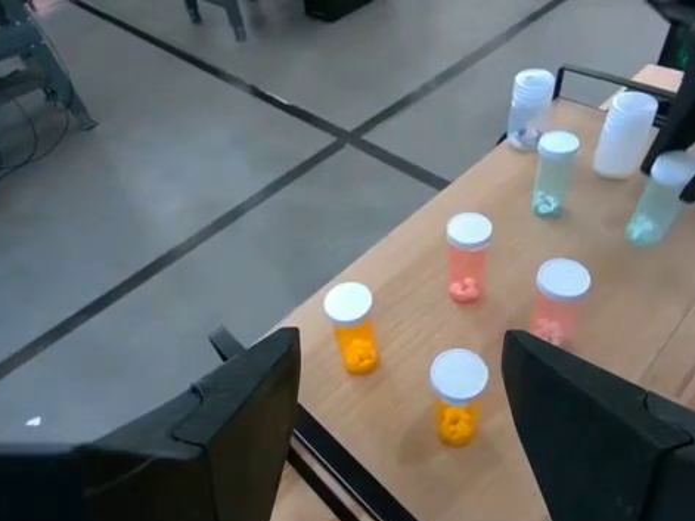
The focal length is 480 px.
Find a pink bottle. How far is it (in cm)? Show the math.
Position in the image: (471, 226)
Edge pixels: (449, 258), (487, 258)
Apparent size = 487 - 449 = 38 px
Physical size ~ 2.4 cm
Depth = focal length * physical size / apparent size = 480 * 2.4 / 38 = 30.3 cm
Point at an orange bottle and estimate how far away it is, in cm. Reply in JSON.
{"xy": [458, 369], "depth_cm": 22.5}
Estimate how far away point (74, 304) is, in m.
1.76
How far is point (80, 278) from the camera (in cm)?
185.1
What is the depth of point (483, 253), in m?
0.29
